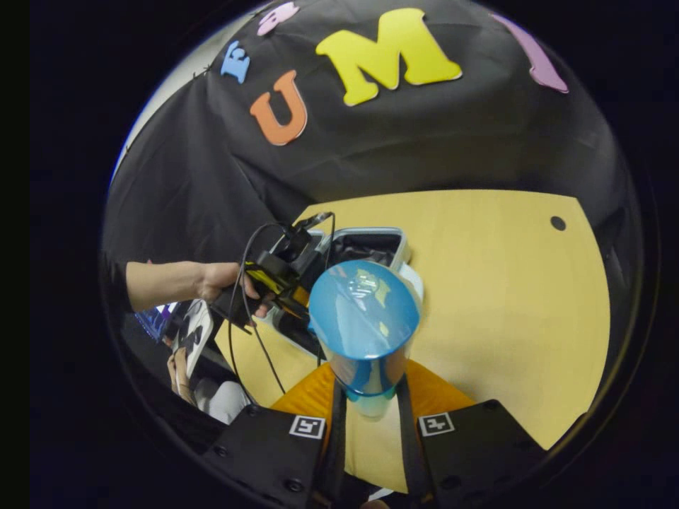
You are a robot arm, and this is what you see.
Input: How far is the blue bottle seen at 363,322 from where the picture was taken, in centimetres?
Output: 6.4
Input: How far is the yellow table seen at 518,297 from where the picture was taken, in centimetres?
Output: 28.6
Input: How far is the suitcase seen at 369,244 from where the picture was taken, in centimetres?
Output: 55.0
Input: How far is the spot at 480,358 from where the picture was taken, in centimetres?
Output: 25.8
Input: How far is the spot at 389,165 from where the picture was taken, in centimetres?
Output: 65.0
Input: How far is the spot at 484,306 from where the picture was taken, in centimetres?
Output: 31.4
